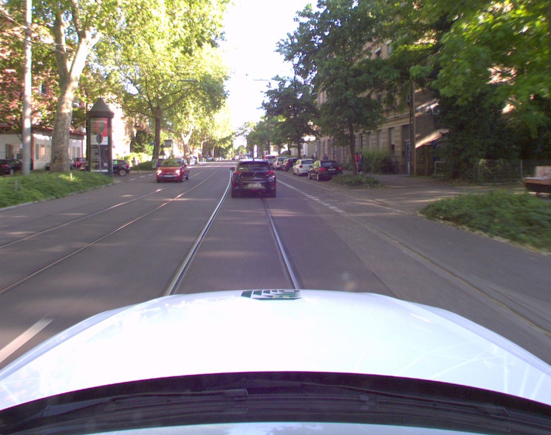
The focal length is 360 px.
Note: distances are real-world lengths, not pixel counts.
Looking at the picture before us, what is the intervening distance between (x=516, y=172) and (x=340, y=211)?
519 inches

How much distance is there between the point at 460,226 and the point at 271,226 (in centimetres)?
413

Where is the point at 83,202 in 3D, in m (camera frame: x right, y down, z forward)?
(-6.99, -0.57, 12.97)

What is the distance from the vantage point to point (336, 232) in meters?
7.30

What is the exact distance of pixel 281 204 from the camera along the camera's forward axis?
11646mm

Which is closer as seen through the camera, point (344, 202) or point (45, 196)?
point (344, 202)

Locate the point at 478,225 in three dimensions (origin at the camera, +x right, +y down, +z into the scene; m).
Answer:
(4.20, 0.13, 7.67)

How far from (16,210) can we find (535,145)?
75.9 feet

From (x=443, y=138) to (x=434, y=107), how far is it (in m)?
1.88

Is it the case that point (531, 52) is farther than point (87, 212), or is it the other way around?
point (87, 212)

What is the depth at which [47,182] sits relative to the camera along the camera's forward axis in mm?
14760

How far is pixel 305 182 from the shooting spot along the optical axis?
73.9 feet

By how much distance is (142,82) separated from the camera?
37715 millimetres

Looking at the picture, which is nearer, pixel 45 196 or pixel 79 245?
pixel 79 245

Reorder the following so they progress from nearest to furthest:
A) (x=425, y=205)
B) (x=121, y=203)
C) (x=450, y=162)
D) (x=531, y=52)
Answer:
1. (x=531, y=52)
2. (x=425, y=205)
3. (x=121, y=203)
4. (x=450, y=162)

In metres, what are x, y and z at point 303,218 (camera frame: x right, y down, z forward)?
(0.68, 0.01, 8.92)

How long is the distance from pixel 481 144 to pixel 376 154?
9803mm

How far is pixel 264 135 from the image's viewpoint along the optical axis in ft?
207

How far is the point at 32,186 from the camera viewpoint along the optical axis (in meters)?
13.3

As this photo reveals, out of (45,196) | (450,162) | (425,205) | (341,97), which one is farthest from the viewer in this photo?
(450,162)

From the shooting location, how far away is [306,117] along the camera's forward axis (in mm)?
31933

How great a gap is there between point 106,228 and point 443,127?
18.2 m

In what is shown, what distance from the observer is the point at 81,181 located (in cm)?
1741
